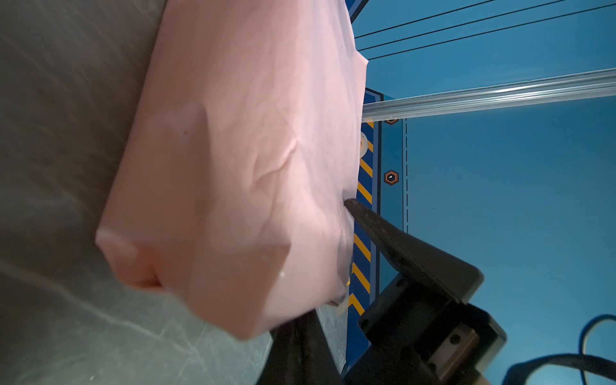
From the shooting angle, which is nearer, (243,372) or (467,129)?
(243,372)

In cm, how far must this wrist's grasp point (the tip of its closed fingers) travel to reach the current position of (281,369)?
3.5

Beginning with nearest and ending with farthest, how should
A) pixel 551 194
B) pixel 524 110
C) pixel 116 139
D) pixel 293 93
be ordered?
pixel 293 93 → pixel 116 139 → pixel 551 194 → pixel 524 110

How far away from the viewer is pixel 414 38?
0.50m

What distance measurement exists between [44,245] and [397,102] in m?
0.80

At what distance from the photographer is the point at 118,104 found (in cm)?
9.2

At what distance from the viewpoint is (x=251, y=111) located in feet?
0.20

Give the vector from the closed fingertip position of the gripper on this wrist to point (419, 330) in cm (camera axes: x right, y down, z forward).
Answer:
(7.7, 3.4, 4.5)

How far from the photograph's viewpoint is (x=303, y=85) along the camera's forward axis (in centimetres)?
6.6

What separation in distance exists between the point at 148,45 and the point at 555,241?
0.81 m

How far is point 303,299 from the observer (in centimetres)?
7.6

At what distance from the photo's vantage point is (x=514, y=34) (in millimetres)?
462

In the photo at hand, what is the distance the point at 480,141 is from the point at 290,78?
77.0cm

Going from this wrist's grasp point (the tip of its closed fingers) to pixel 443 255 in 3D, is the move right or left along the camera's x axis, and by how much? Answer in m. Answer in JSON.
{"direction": "right", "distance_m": 0.081}

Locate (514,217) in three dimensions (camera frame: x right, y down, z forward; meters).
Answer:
(0.552, 0.069, 0.555)

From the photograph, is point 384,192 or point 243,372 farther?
point 384,192

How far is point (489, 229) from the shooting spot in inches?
22.44

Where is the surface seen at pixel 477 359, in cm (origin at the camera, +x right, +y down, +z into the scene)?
(9.3, 8.3, 11.3)

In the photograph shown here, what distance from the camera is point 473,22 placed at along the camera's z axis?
45.2cm

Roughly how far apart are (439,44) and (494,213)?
1.409ft

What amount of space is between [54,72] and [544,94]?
88.6 centimetres

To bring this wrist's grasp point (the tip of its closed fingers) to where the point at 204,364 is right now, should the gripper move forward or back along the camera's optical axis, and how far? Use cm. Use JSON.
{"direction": "forward", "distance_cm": 4.2}

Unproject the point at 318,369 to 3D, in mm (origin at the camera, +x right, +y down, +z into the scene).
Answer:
(5, 47, 60)

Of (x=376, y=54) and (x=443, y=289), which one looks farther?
(x=376, y=54)

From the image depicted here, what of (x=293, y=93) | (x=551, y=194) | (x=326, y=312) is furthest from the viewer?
(x=551, y=194)

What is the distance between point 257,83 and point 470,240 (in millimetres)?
717

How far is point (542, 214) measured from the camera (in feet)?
1.75
